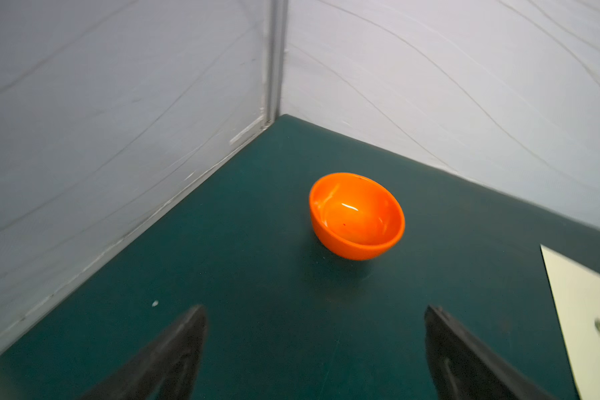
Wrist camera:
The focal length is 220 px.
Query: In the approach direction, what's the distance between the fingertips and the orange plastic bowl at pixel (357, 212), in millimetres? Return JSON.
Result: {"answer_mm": 193}
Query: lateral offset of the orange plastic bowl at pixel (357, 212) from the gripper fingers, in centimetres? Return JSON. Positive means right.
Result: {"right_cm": 5.4}
